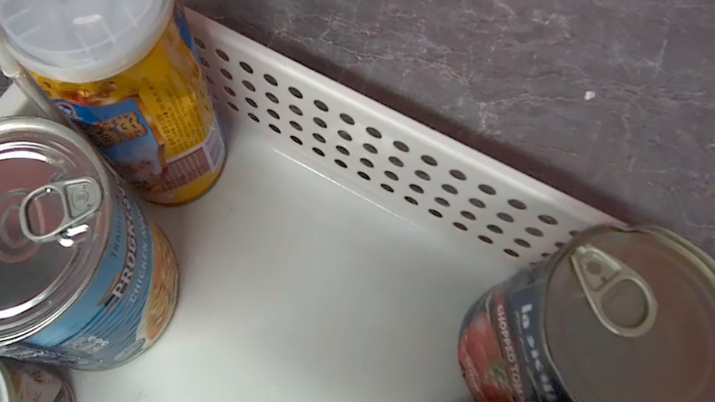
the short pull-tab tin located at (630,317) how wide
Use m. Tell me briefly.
Best guess: 0.021 m.

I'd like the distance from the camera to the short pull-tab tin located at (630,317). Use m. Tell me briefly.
It's 0.186 m away.

